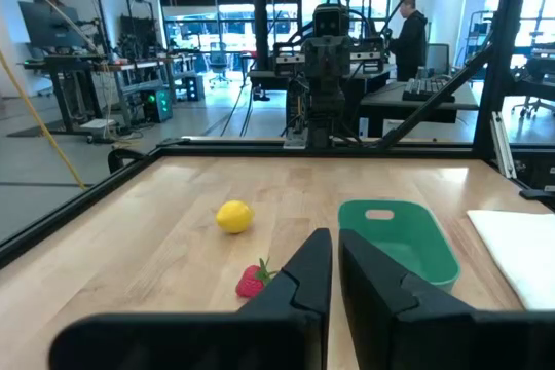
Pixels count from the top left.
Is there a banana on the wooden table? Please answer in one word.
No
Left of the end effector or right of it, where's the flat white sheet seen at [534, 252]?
Right.
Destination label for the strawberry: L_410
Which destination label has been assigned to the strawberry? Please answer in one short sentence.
The strawberry's destination label is L_410.
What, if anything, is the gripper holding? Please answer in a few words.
Nothing at all
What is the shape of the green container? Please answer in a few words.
Rectangular with rounded corners
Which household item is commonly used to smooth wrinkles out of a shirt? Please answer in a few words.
A clothes iron
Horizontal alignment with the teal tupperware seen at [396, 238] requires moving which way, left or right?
Right.
